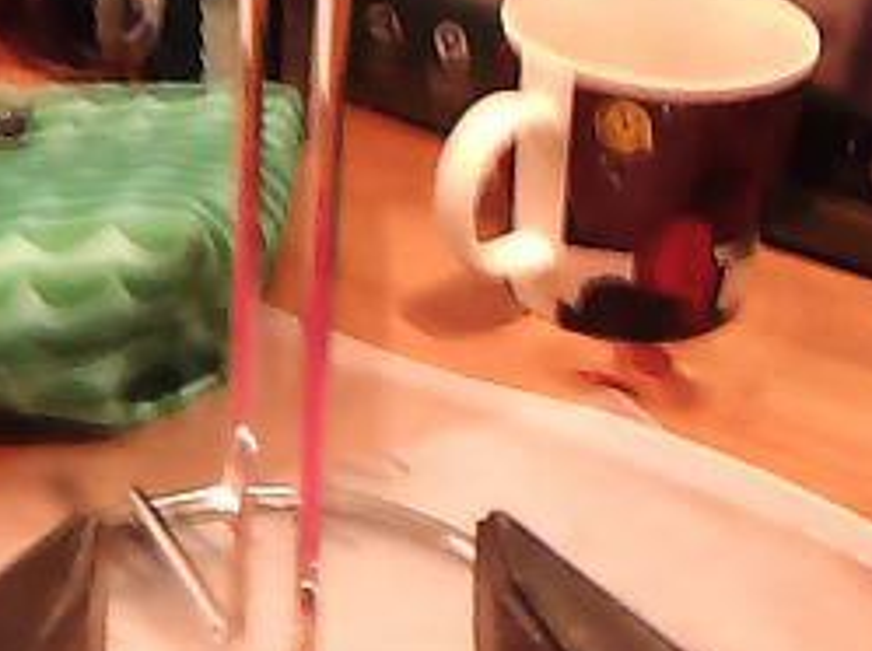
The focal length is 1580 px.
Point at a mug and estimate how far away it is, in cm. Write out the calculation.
Pixel: (649, 117)
Endpoints: (485, 98), (764, 191)
Apparent size = √((764 − 485)² + (191 − 98)²) = 294 px
True size ≈ 7.7 cm
Depth = focal length × true size / apparent size = 1580 × 7.7 / 294 = 41.4 cm
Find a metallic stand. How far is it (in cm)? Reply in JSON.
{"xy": [236, 502], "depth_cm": 35.8}
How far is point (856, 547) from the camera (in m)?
0.35
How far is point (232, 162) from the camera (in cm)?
42.5
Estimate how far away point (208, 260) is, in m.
0.37
